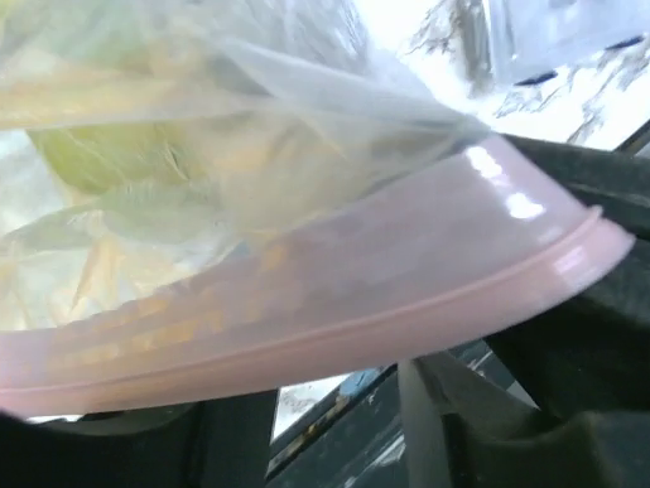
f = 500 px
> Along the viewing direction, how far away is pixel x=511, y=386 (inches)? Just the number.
19.8
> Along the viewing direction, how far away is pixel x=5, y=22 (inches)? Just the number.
9.4
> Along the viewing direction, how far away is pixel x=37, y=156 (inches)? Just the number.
10.7
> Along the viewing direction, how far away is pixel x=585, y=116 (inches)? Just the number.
18.5
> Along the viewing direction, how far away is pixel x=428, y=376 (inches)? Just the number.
3.6
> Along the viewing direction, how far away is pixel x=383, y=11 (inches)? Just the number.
13.6
